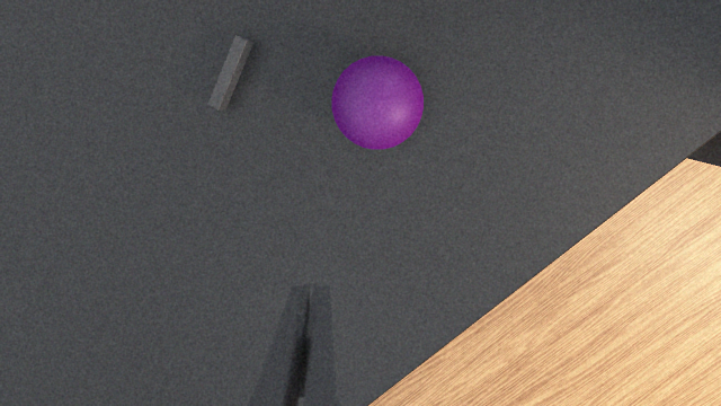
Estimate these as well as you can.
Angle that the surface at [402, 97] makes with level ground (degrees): 36 deg
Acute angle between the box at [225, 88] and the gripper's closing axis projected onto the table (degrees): 65 deg
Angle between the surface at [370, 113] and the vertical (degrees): 79 deg
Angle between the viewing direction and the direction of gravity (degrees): 13 deg
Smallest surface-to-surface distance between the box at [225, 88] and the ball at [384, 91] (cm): 8 centimetres
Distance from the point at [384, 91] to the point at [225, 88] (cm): 13 centimetres
